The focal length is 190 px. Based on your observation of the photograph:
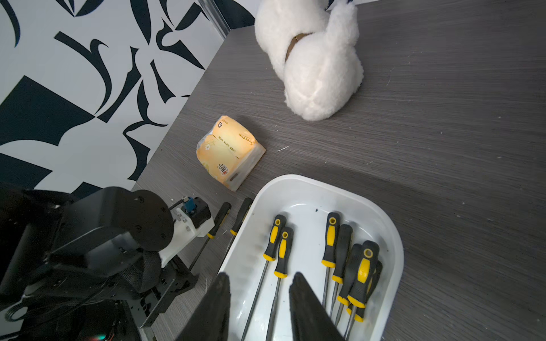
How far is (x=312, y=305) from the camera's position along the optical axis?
68 millimetres

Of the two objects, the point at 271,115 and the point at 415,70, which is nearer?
the point at 415,70

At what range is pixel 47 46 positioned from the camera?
427 millimetres

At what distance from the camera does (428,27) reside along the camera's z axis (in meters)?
0.295

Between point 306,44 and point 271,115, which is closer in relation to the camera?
point 306,44

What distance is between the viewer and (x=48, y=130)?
0.466m

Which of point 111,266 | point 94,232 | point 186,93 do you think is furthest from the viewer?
point 186,93

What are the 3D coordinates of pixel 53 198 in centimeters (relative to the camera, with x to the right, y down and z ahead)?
(-18.5, 2.2, 16.8)

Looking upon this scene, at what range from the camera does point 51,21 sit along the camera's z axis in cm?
42.3

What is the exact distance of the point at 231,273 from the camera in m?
0.240

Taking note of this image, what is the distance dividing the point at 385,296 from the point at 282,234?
0.135m

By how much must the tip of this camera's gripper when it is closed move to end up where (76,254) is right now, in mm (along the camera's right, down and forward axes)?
(-144, 9, 52)

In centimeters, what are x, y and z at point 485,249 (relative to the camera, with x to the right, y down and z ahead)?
(20.7, 6.7, 17.8)

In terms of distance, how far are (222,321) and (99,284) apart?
17.4 cm

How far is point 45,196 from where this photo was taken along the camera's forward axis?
16.5cm

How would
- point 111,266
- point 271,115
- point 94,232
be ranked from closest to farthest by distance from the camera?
1. point 94,232
2. point 111,266
3. point 271,115

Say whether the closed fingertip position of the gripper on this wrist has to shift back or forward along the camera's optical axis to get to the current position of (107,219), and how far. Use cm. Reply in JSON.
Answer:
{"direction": "forward", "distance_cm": 4.3}

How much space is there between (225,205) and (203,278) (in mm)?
120

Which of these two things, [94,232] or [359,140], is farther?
[359,140]

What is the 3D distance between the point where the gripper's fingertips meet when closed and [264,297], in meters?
0.197

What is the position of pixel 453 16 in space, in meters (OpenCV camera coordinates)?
(0.281, -0.214, 0.282)

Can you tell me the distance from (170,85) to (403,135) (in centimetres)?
66.4

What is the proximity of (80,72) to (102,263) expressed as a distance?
1.805 feet

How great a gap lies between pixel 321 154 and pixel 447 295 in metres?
0.199

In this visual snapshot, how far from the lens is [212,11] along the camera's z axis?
0.639m

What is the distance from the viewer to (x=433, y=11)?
301mm

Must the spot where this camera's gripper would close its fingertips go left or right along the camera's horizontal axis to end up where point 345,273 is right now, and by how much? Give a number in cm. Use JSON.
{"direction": "right", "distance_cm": 9.0}
